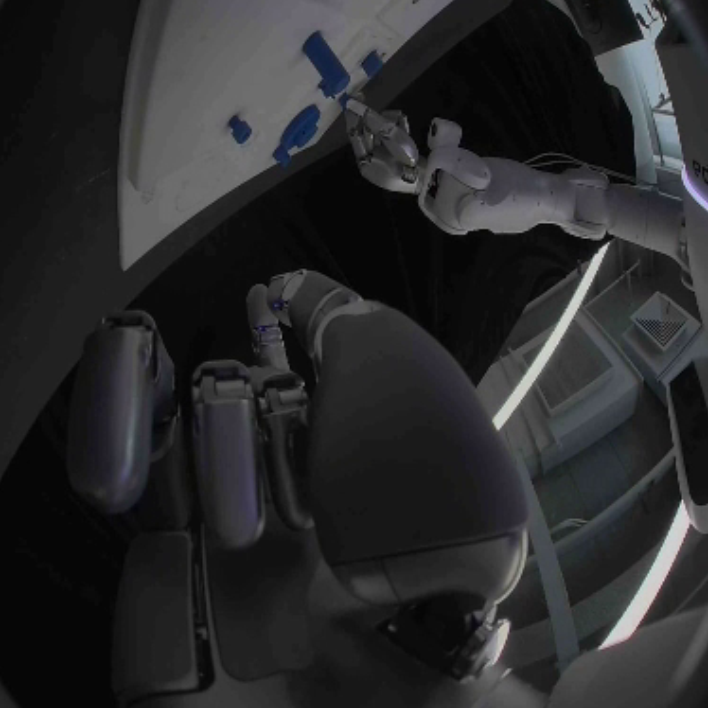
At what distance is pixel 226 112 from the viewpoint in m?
0.12

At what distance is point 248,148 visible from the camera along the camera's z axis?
0.21 metres

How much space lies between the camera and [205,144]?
12.8cm

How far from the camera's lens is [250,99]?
131mm

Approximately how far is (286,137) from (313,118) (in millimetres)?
39

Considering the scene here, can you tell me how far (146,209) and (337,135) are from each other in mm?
510

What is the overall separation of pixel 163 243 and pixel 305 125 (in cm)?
20.1

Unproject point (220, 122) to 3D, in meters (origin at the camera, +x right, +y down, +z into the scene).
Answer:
(-0.083, -0.119, 0.123)

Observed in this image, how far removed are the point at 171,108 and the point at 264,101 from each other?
95mm

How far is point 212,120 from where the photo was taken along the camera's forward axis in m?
0.11

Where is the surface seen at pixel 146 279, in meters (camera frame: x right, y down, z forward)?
(-0.251, -0.072, 0.242)

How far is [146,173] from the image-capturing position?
9.5 centimetres

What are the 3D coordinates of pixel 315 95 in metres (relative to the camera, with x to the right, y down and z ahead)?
(-0.038, -0.229, 0.225)

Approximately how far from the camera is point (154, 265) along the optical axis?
0.24 meters

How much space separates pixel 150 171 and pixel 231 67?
6.3cm

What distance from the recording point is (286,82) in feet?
0.49

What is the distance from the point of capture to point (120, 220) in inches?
4.76
